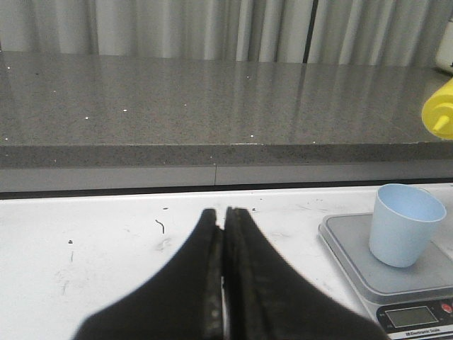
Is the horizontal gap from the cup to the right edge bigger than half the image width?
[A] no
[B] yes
A
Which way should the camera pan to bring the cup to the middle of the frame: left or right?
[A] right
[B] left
A
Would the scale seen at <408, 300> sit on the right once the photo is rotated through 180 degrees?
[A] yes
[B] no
B
